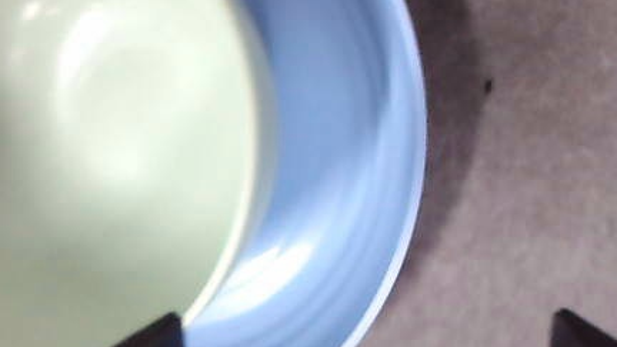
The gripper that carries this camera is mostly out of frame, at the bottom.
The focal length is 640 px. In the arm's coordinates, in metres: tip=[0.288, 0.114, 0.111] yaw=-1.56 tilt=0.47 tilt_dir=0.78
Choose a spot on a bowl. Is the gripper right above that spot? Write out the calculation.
Bowl: pixel (89, 107)
Going straight down, the gripper lands at: (455, 263)
Offset right in the picture ≈ -0.126 m
Offset up in the picture ≈ 0.049 m
Picture right, in the arm's axes = (cos(yaw), sin(yaw)) = (cos(-1.56), sin(-1.56)) = (0.011, -1.000)
Picture up, in the arm's axes = (-sin(yaw), cos(yaw)) = (1.000, 0.011)
Move = offset right * picture right + offset up * picture up = -0.126 * (0.011, -1.000) + 0.049 * (1.000, 0.011) = (0.048, 0.127) m
New position = tip + move = (0.288, 0.114) + (0.048, 0.127) = (0.336, 0.241) m
Length of the move = sqrt(0.048^2 + 0.127^2) = 0.136 m
Lined up (within 0.02 m)? 0.136 >= 0.02, so no
